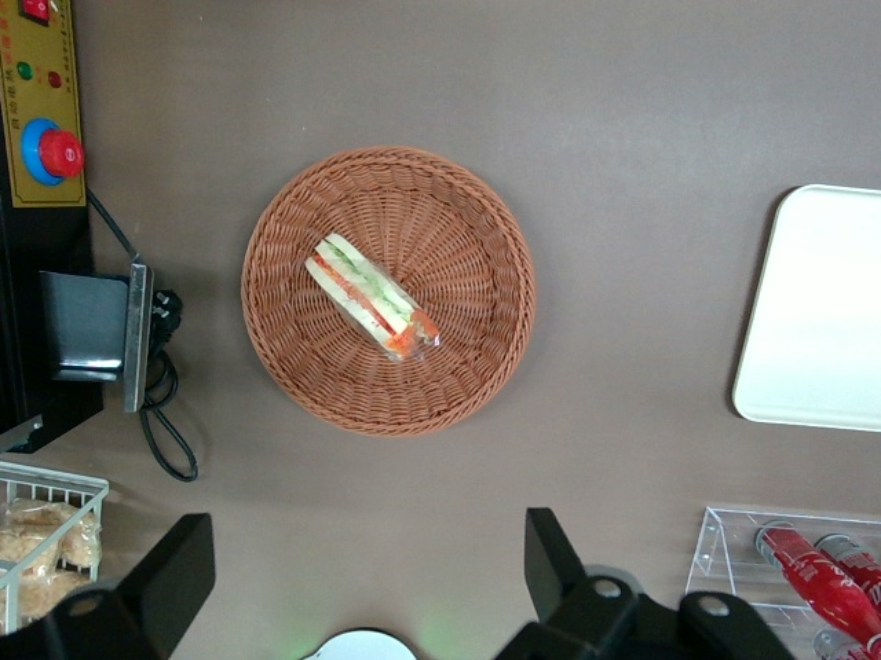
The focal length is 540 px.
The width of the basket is 29 cm.
